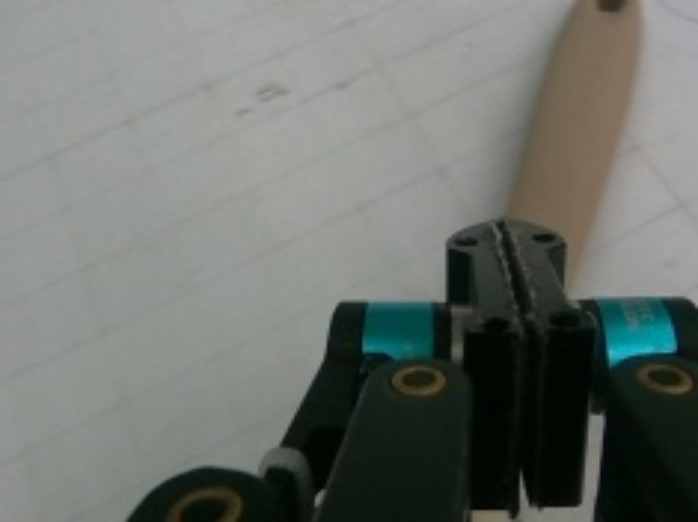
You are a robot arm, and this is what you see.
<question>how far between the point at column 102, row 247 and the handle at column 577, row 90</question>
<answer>0.134 metres.</answer>
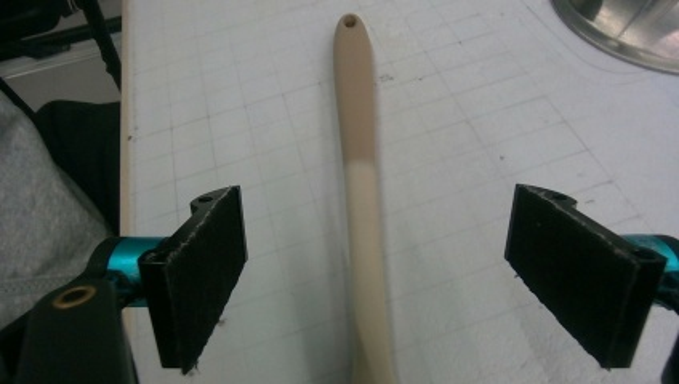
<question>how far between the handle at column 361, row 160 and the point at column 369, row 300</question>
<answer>0.072 metres.</answer>
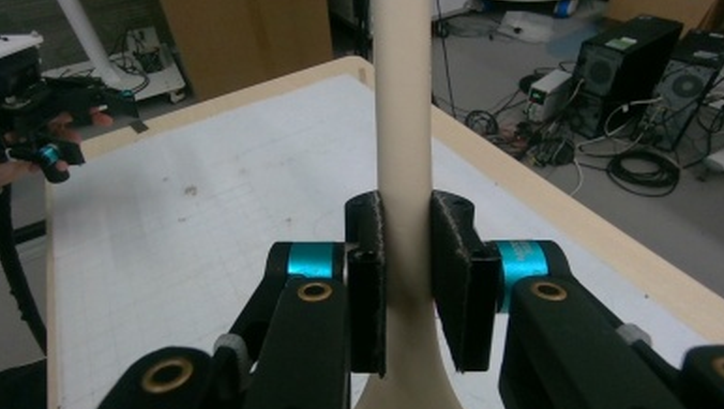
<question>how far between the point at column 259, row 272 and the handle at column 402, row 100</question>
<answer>0.372 metres.</answer>
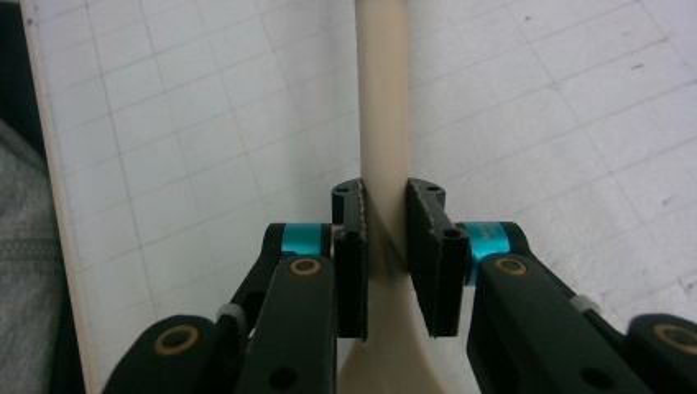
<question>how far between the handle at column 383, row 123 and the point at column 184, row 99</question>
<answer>0.090 metres.</answer>
